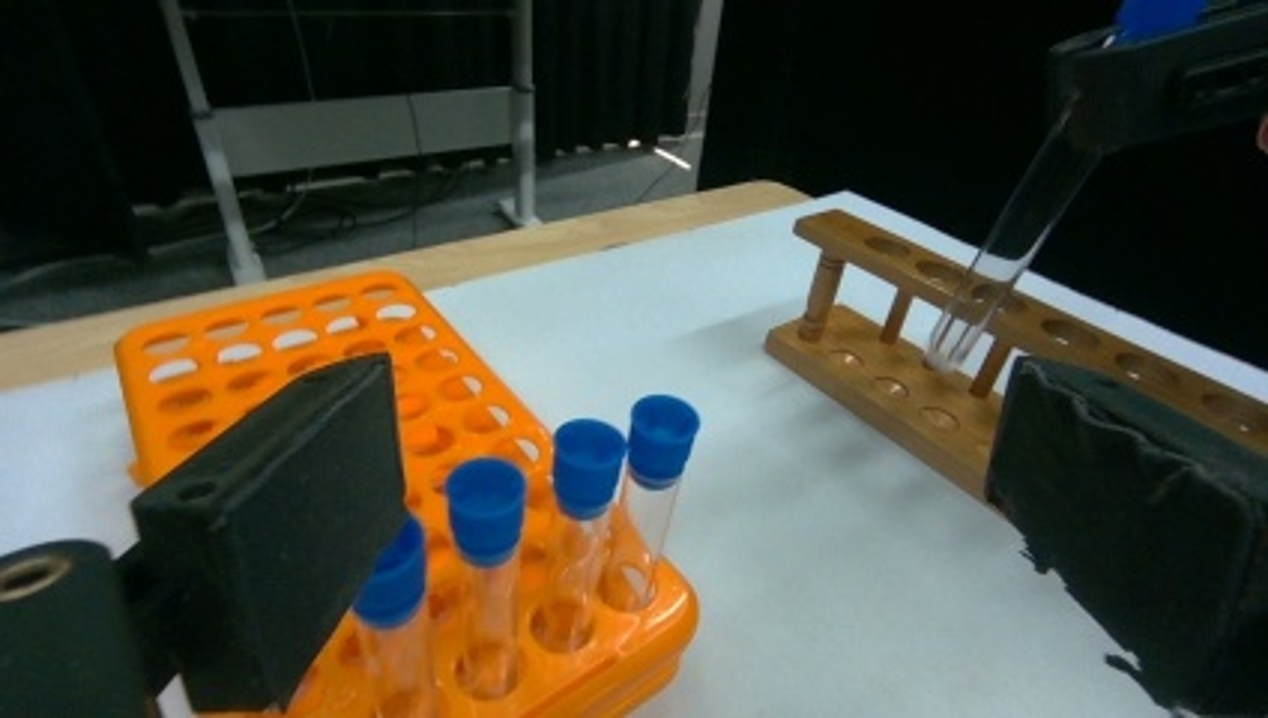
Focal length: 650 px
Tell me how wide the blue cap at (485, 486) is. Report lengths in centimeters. 1.4 cm or so.
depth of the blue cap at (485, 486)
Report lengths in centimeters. Estimated at 13.1 cm.
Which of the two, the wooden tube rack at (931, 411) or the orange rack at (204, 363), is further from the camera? The wooden tube rack is the more distant one.
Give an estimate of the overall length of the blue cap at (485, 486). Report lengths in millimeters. Somewhere around 22 mm.
